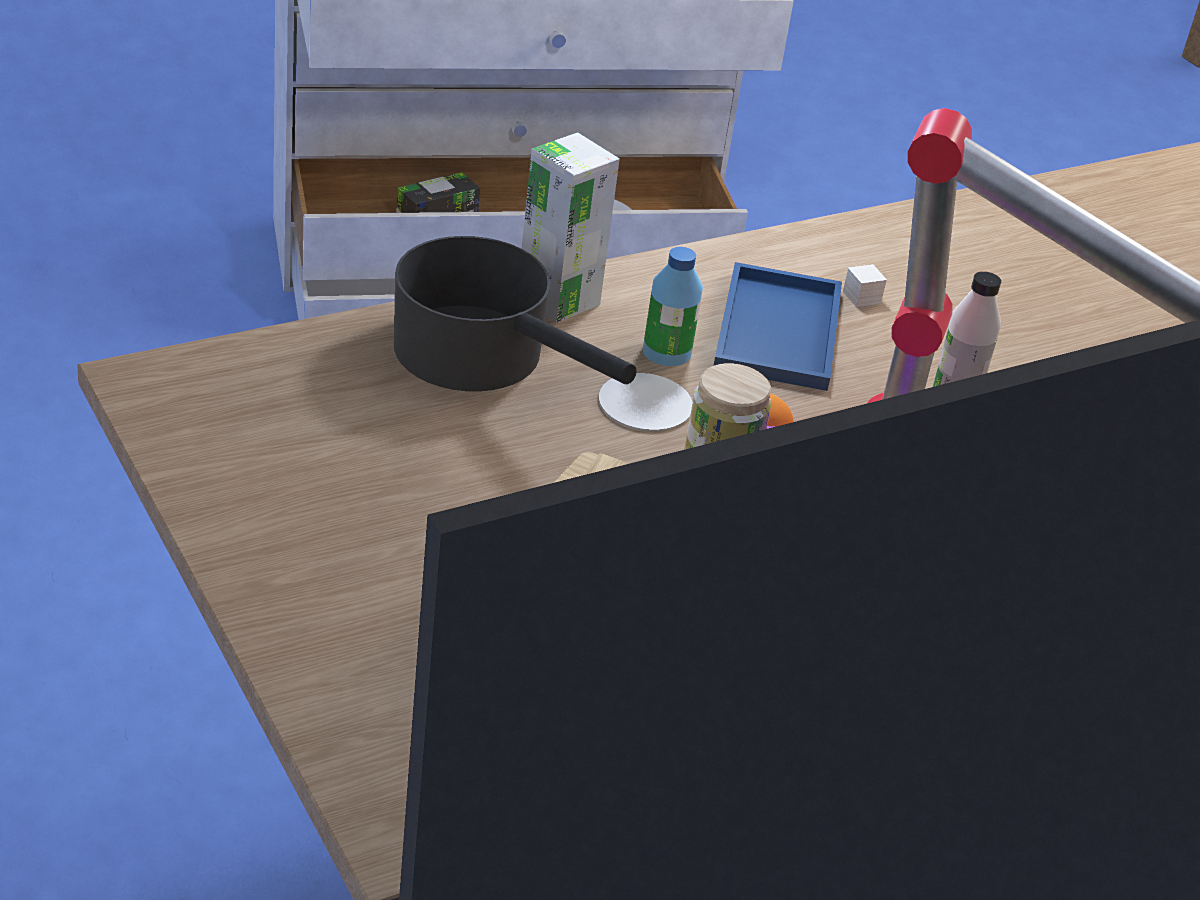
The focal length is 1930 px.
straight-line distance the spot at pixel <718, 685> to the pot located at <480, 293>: 0.89 m.
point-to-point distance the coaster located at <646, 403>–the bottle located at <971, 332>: 0.36 m.
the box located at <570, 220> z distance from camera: 2.14 m.
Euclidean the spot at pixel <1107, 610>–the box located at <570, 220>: 0.78 m.
